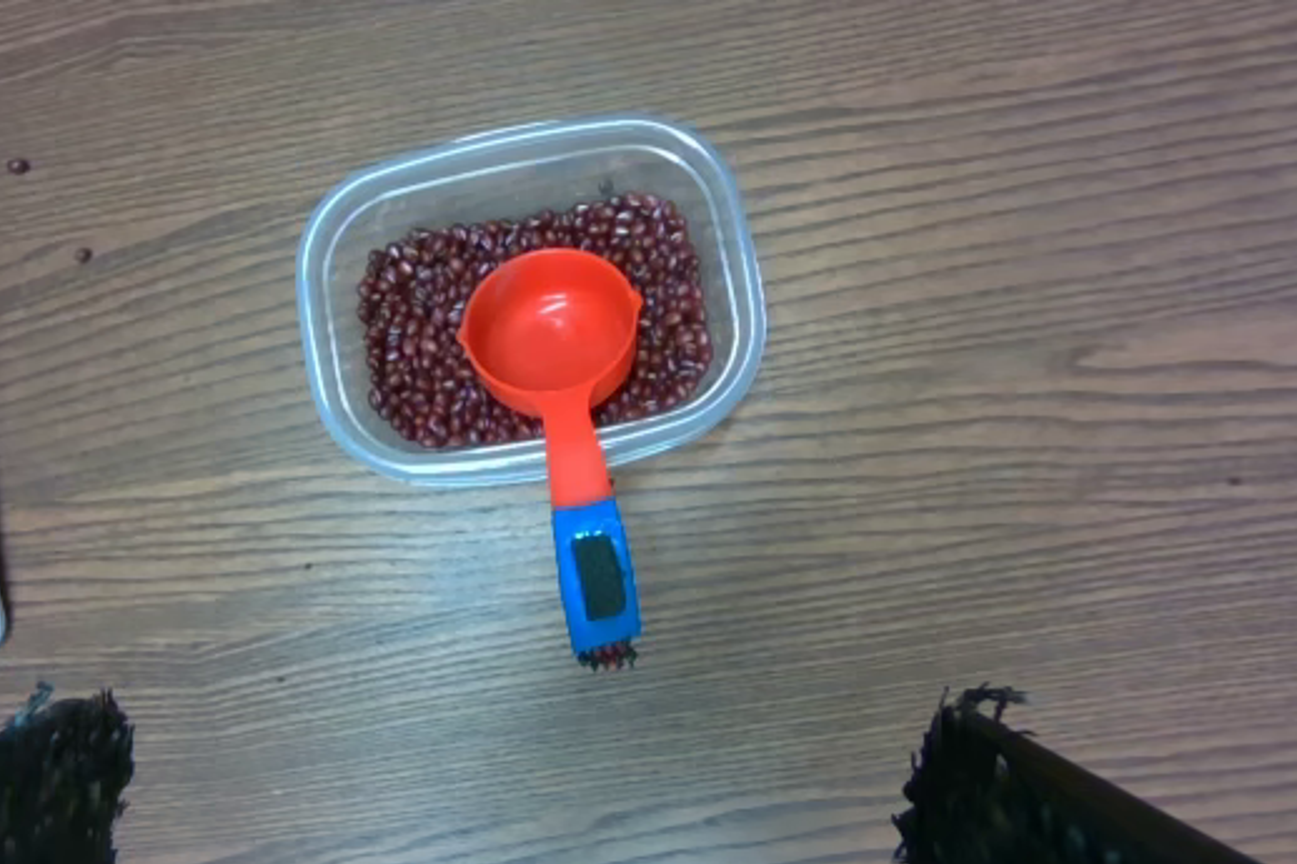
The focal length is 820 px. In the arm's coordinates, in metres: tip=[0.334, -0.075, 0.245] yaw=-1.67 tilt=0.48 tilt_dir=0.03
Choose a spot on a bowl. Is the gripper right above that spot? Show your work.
Bowl: at (504, 174)
Where the gripper would land: (566, 581)
Offset right in the image: about -0.024 m
Offset up in the image: about 0.142 m
Image right, in the arm's axes = (cos(yaw), sin(yaw)) = (cos(-1.67), sin(-1.67)) = (-0.099, -0.995)
Image up, in the arm's axes = (-sin(yaw), cos(yaw)) = (0.995, -0.099)
Move = offset right * image right + offset up * image up = -0.024 * (-0.099, -0.995) + 0.142 * (0.995, -0.099) = (0.144, 0.010) m
Goal = tip + move = (0.334, -0.075) + (0.144, 0.010) = (0.478, -0.065) m
Length of the move = sqrt(0.144^2 + 0.010^2) = 0.144 m
Lined up (within 0.02 m)? 0.144 >= 0.02, so no
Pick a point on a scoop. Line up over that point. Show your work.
Scoop: at (554, 304)
Where the gripper would land: (566, 581)
Offset right in the image: about -0.007 m
Offset up in the image: about 0.101 m
Image right, in the arm's axes = (cos(yaw), sin(yaw)) = (cos(-1.67), sin(-1.67)) = (-0.099, -0.995)
Image up, in the arm's axes = (-sin(yaw), cos(yaw)) = (0.995, -0.099)
Move = offset right * image right + offset up * image up = -0.007 * (-0.099, -0.995) + 0.101 * (0.995, -0.099) = (0.101, -0.003) m
Goal = tip + move = (0.334, -0.075) + (0.101, -0.003) = (0.435, -0.078) m
Length of the move = sqrt(0.101^2 + (-0.003)^2) = 0.101 m
Lined up before the move (within 0.02 m)? 0.101 >= 0.02, so no
